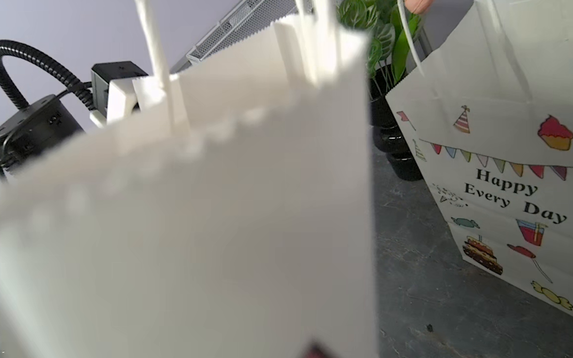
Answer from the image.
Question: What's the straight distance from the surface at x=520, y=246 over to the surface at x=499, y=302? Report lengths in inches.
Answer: They're about 4.0 in apart.

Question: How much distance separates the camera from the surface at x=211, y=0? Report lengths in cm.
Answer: Estimated at 67.6 cm.

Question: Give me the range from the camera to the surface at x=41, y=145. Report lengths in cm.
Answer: 24.1 cm from the camera.

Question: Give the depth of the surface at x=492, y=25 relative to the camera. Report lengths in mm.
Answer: The depth is 375 mm.

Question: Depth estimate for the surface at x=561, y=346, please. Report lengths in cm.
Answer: Looks like 36.0 cm.

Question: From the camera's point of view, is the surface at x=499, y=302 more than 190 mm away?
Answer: Yes.

